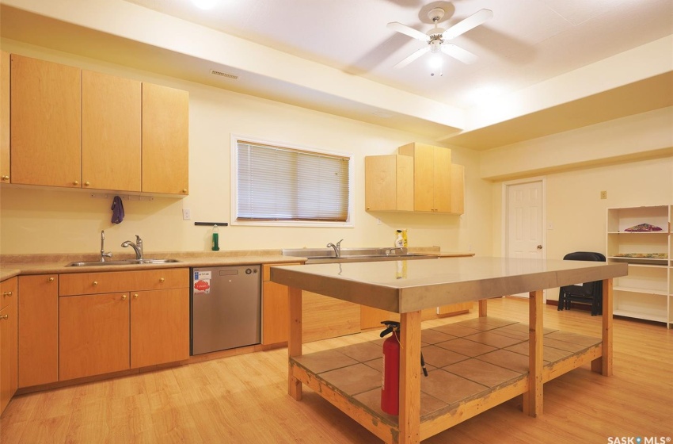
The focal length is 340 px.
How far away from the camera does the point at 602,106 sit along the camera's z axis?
3980mm

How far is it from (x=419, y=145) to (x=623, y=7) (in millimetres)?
2405

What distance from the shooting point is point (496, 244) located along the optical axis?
6.20 meters

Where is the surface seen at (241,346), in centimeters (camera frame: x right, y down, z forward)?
(-85, 111, 305)

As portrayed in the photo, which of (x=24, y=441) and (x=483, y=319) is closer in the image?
(x=24, y=441)

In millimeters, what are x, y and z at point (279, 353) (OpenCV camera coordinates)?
(-515, 1193, 3127)

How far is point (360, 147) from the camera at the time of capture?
4676 mm

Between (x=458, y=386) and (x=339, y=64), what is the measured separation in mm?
3254

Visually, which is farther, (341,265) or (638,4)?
(638,4)

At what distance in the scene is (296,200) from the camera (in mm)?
4145

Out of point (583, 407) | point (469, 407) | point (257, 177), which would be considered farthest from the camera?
point (257, 177)

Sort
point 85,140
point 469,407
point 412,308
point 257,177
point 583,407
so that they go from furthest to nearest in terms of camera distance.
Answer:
point 257,177, point 85,140, point 583,407, point 469,407, point 412,308

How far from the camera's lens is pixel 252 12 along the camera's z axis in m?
2.84

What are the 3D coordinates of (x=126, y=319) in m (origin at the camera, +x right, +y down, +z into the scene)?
(-1.54, 0.71, 2.52)

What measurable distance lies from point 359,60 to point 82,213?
118 inches

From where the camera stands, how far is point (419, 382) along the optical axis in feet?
4.62

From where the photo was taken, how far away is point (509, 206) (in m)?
6.11

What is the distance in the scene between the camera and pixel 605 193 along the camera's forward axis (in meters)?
4.77

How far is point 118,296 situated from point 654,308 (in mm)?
5827

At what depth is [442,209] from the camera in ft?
16.3

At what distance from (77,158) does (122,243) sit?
79 cm

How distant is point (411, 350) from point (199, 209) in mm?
2764

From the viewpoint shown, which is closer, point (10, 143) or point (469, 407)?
point (469, 407)
